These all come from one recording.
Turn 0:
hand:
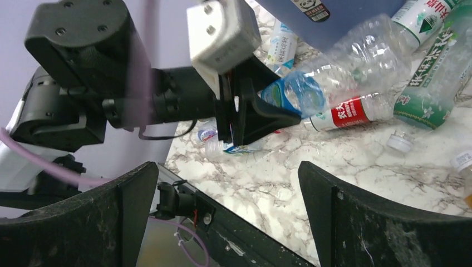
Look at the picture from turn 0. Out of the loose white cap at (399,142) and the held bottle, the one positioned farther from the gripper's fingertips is the loose white cap.
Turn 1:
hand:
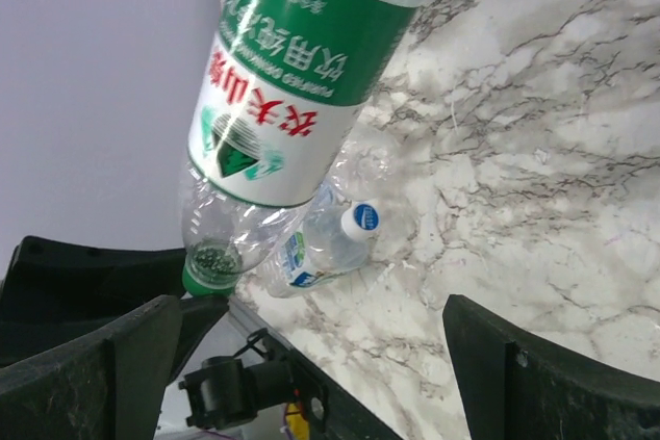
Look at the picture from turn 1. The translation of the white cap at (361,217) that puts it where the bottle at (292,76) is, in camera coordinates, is 4.0 centimeters left, 3.0 centimeters up and 24.3 centimeters back.
